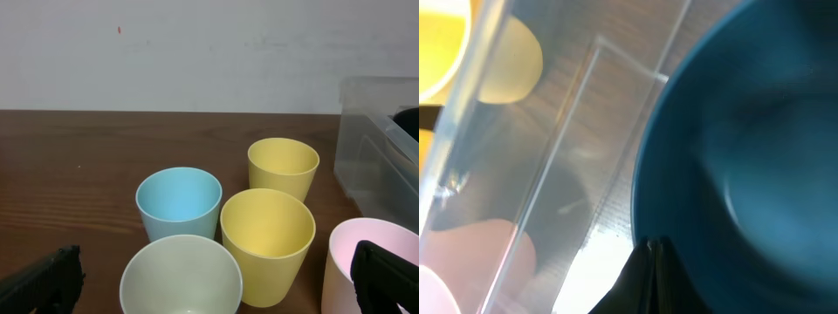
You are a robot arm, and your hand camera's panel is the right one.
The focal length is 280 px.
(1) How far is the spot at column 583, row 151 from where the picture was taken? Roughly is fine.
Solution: 20 centimeters
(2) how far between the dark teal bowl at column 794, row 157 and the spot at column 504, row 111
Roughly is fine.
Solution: 19 centimeters
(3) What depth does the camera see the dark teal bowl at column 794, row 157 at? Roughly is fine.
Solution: 14 centimeters
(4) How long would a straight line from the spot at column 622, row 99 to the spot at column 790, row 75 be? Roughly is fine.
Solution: 11 centimeters
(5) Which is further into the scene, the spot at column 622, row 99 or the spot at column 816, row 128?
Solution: the spot at column 622, row 99
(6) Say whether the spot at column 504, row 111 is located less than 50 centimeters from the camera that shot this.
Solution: yep
